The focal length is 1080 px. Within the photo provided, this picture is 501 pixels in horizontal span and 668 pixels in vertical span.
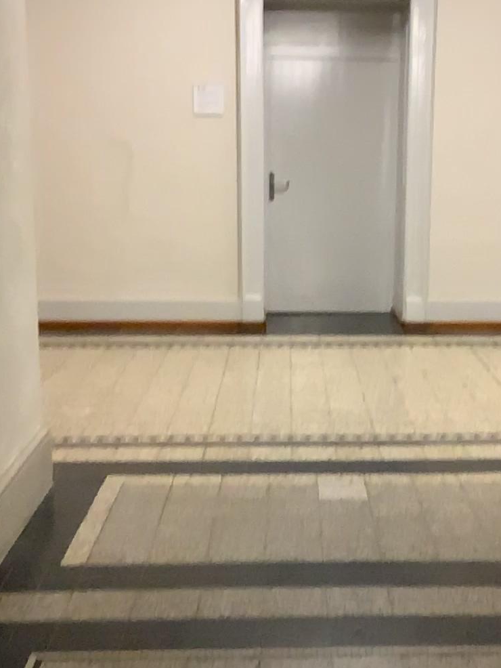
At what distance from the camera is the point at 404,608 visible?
3288 millimetres

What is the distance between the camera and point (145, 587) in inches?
137

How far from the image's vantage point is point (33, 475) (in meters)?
4.42

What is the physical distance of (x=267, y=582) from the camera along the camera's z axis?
3494mm

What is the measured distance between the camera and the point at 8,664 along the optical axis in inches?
120

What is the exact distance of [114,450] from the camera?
4.86 metres
